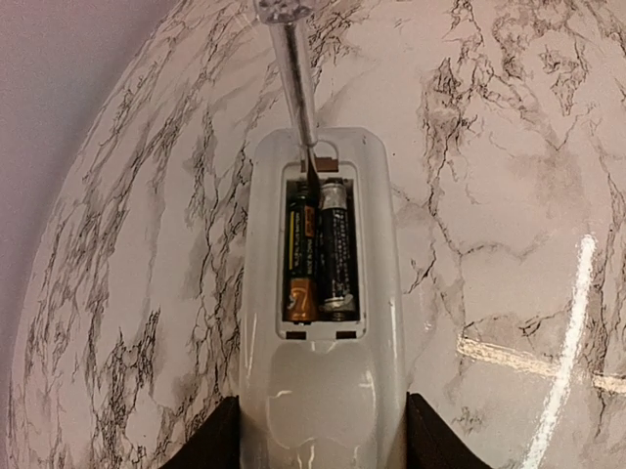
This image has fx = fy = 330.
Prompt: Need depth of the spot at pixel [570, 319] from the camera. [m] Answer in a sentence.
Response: Looking through the camera, the spot at pixel [570, 319] is about 0.143 metres away.

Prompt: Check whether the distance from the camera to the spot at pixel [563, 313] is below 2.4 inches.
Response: no

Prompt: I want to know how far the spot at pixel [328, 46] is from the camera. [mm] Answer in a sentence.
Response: The spot at pixel [328, 46] appears at a camera distance of 268 millimetres.

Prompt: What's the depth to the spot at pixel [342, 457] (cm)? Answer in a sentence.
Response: Relative to the camera, the spot at pixel [342, 457] sits at a depth of 7.3 centimetres.

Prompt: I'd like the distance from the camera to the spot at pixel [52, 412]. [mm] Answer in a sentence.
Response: The spot at pixel [52, 412] has a depth from the camera of 271 millimetres.

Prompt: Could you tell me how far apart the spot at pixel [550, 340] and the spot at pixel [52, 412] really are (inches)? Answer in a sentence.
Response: From the spot at pixel [550, 340] to the spot at pixel [52, 412] it is 19.3 inches.

